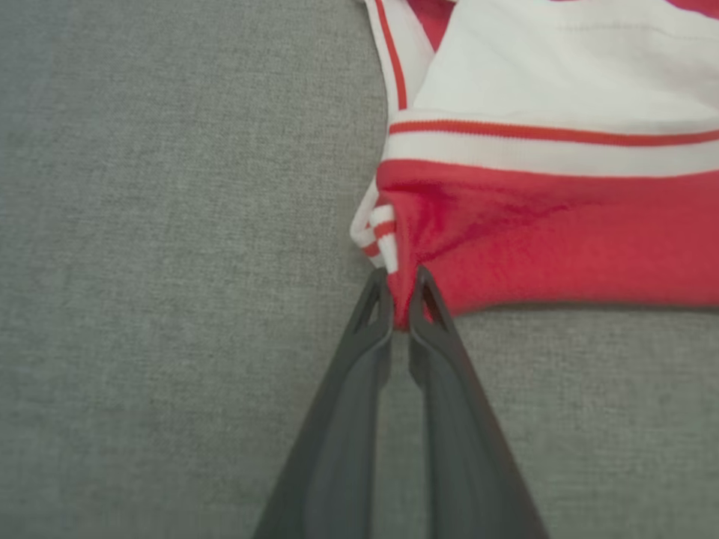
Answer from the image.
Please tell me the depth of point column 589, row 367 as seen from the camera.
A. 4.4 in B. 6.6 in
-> A.
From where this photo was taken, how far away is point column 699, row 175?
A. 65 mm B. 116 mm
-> B.
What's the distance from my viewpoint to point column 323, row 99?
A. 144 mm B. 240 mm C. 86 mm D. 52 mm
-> A.
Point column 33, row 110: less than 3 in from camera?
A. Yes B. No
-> B.
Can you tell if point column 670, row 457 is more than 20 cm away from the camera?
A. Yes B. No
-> B.
